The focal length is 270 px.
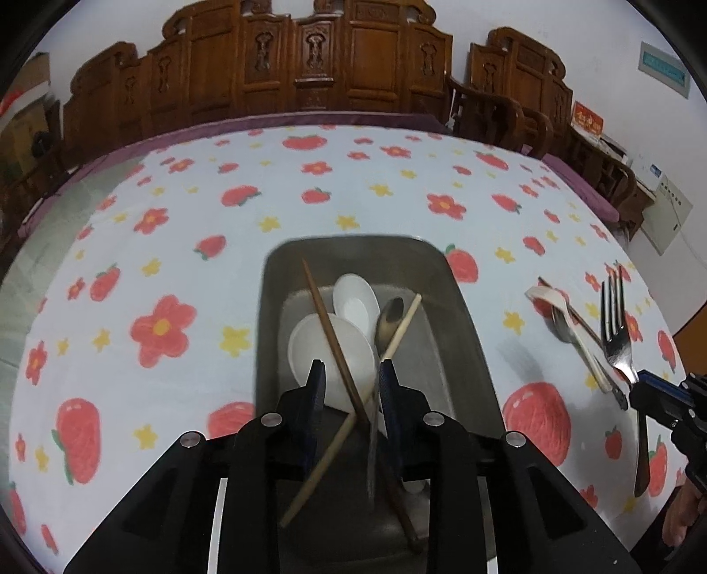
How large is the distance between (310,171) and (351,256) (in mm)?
221

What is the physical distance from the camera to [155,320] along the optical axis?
0.191 m

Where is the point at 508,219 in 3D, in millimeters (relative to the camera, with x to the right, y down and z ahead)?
(216, -112, 322)

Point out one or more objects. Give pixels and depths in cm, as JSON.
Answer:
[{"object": "pale chopstick", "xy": [402, 326], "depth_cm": 19.7}, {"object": "steel tray", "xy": [459, 335], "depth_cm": 16.3}, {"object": "dark chopstick", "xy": [327, 322], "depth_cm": 16.7}]

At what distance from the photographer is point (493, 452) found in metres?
0.066

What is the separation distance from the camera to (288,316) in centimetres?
20.0

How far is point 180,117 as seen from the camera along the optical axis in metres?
0.830

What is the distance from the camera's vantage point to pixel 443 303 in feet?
0.603

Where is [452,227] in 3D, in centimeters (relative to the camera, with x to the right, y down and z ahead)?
(11.5, -8.5, 29.4)

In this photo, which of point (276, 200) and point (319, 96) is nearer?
point (276, 200)

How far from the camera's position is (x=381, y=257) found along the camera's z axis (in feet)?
0.657

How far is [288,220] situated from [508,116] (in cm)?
74.1

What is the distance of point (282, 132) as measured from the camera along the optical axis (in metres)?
0.452

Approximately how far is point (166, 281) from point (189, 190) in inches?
6.98

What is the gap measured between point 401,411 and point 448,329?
0.108m

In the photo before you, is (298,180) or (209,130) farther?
(209,130)

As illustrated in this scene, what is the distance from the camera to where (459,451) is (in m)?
0.061

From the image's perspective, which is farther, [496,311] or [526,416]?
[496,311]
